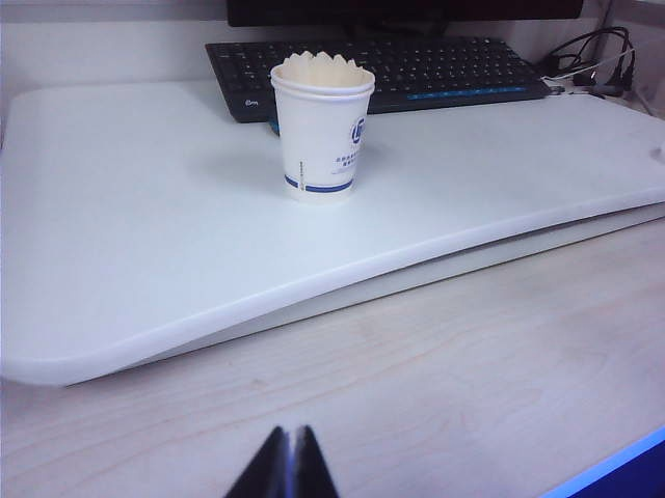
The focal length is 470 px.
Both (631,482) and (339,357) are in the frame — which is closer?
(631,482)

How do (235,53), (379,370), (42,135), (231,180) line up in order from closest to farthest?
(379,370), (231,180), (42,135), (235,53)

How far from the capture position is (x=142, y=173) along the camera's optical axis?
1.249 ft

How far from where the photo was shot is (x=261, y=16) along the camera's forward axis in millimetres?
541

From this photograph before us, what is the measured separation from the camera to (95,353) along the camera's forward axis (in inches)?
8.84

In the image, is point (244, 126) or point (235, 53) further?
point (235, 53)

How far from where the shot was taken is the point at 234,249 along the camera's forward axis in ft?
0.992

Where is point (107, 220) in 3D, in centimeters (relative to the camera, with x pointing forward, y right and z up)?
(32.0, -15.8, 2.0)

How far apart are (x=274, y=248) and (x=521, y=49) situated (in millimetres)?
722

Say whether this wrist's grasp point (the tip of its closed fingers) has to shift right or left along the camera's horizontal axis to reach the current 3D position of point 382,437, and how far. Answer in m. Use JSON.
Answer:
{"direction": "right", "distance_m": 0.032}

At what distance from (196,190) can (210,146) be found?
0.291 ft

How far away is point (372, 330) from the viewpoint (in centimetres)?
32.7

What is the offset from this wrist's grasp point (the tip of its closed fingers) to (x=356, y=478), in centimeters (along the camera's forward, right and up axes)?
(14.3, 1.7, -7.7)

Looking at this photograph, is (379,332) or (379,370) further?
(379,332)

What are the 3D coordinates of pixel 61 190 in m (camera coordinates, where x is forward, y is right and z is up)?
(0.350, -0.206, 0.044)

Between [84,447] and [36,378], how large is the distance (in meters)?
0.047

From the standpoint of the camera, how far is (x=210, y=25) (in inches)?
23.52

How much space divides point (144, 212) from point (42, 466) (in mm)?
168

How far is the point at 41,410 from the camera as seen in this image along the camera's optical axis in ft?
0.842

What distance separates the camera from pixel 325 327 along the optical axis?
326 millimetres

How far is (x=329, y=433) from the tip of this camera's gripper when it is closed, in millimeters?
174

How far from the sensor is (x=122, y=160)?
15.67 inches

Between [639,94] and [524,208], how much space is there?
534mm

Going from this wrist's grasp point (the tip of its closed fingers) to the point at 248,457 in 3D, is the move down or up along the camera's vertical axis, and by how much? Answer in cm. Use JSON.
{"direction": "down", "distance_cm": 6.8}

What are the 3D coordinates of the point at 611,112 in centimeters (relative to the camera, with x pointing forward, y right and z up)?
(62.1, 35.4, 18.1)

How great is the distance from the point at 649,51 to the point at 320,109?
0.691 meters

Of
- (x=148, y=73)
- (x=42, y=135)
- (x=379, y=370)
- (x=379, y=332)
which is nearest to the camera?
(x=379, y=370)
